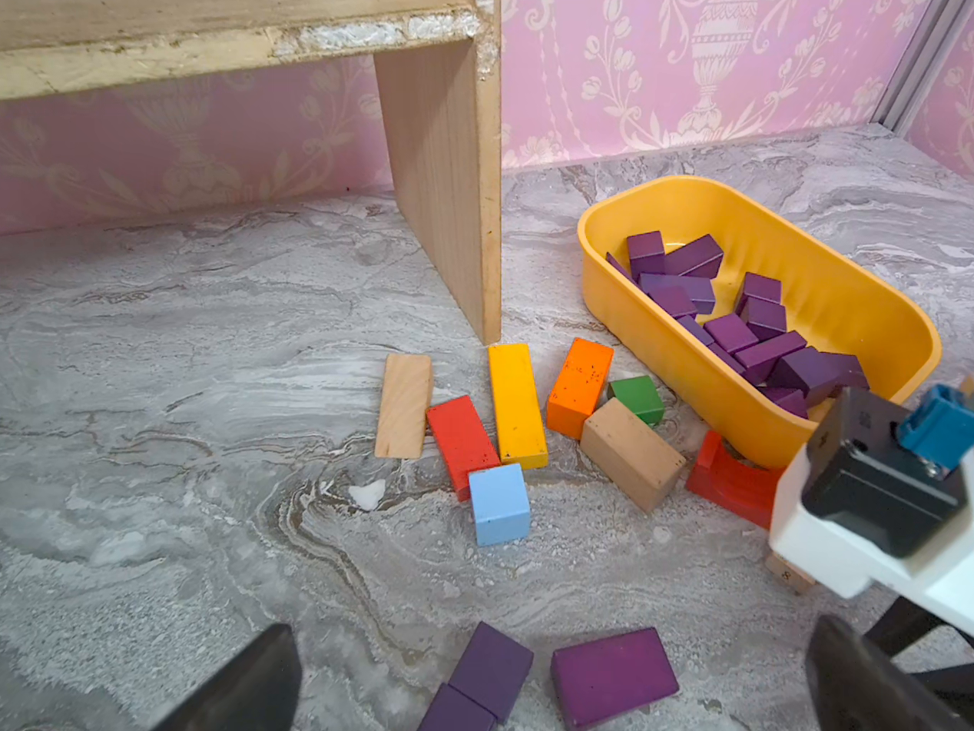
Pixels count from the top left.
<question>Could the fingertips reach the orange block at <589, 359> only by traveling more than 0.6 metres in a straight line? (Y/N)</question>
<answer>N</answer>
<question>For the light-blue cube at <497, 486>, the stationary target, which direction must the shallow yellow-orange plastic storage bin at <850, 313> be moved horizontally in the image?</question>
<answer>left</answer>
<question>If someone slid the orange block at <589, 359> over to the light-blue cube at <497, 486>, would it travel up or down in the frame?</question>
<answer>down</answer>
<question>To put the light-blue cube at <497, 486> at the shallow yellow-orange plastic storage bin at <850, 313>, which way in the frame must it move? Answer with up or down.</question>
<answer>up</answer>
